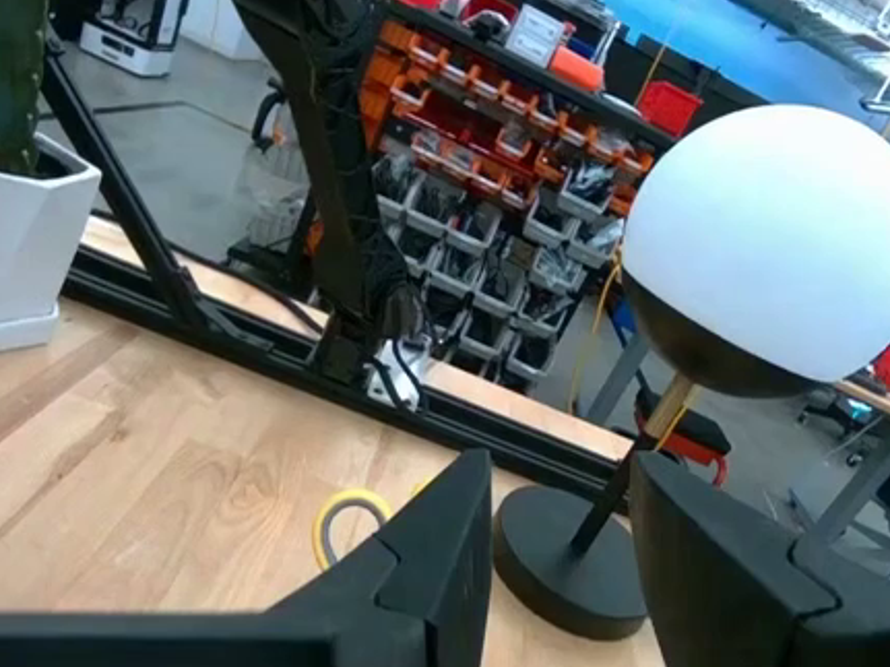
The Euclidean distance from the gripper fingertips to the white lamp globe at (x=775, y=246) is 34.2 cm.
